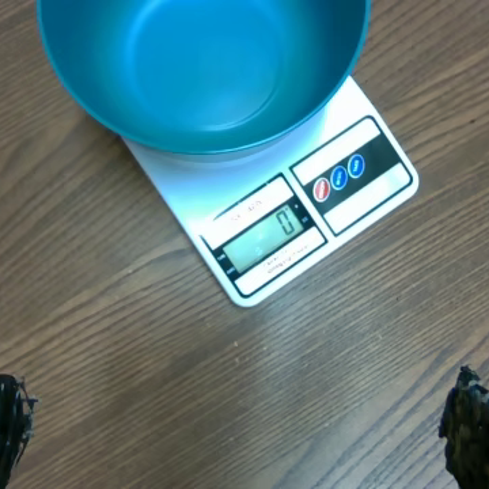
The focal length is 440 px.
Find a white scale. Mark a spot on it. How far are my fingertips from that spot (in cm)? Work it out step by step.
Where the fingertips would meet: at (235, 401), depth ≈ 9.5 cm
White scale: at (272, 204), depth ≈ 28.9 cm
Forward = object depth - fingertip depth = 28.9 - 9.5 = 19.4 cm
Right of the fingertips ≈ 2.2 cm
Down from the fingertips ≈ -6.1 cm
Straight-line distance = √(forward² + right² + down²) = √(19.4² + 2.2² + (-6.1)²) = 20.5 cm
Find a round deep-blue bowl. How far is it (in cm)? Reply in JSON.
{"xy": [200, 75], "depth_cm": 28.1}
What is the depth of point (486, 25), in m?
0.329
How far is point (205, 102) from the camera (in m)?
0.280
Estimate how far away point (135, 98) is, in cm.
27.5
